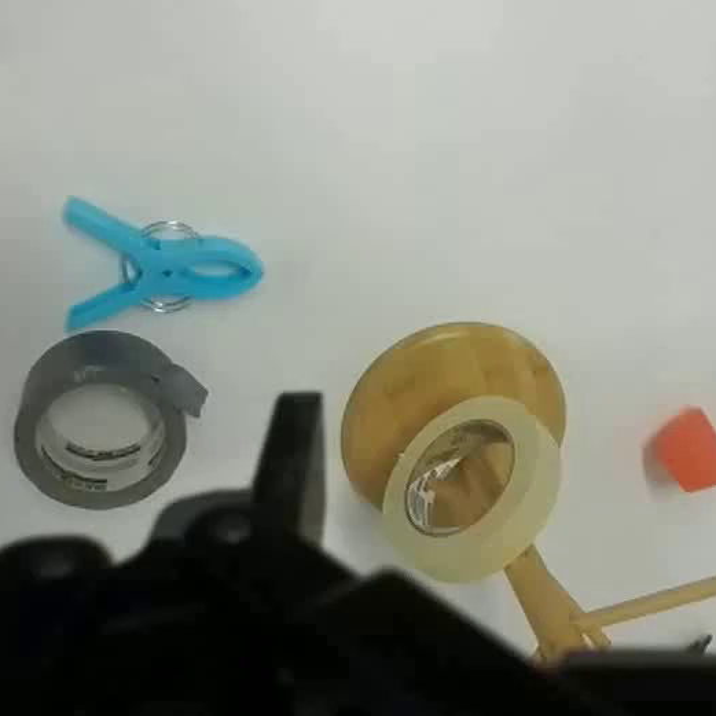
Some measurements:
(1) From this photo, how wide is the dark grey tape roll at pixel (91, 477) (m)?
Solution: 0.103
